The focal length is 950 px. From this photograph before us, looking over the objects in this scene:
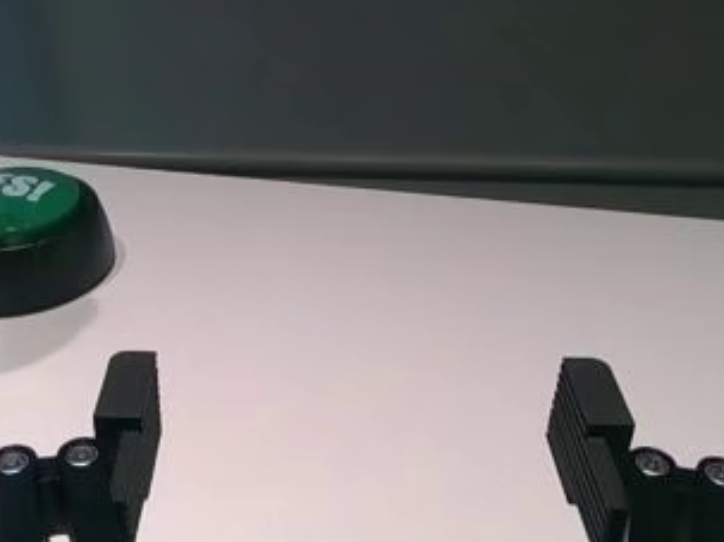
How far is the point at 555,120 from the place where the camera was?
98.2cm

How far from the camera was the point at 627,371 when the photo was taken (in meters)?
0.36

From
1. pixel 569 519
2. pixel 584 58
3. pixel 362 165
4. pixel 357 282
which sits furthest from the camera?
pixel 584 58

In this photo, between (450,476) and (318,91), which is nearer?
(450,476)

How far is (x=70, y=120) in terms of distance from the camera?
3.354 feet

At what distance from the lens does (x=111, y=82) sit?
3.264 ft

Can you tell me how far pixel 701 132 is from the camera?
0.97m

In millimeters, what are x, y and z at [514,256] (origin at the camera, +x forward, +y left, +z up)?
(437, -69, 7)

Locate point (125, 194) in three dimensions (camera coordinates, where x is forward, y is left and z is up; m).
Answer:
(0.478, 0.122, 0.039)

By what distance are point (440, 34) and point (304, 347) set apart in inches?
25.27

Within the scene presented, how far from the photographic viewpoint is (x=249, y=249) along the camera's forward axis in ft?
1.42

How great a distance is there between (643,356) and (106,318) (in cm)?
21.4

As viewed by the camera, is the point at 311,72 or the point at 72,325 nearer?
the point at 72,325

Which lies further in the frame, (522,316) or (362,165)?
(362,165)

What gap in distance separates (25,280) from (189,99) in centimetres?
65.4

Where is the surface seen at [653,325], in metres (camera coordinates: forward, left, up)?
(0.391, -0.117, -0.022)

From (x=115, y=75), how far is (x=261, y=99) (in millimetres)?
159

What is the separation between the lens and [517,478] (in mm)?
310

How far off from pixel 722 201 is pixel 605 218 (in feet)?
1.40

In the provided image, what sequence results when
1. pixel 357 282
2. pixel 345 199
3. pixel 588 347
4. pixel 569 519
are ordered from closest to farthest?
1. pixel 569 519
2. pixel 588 347
3. pixel 357 282
4. pixel 345 199

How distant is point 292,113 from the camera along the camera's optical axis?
1.00 meters

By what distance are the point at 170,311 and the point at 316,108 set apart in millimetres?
639

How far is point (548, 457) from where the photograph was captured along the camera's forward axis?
0.32 metres
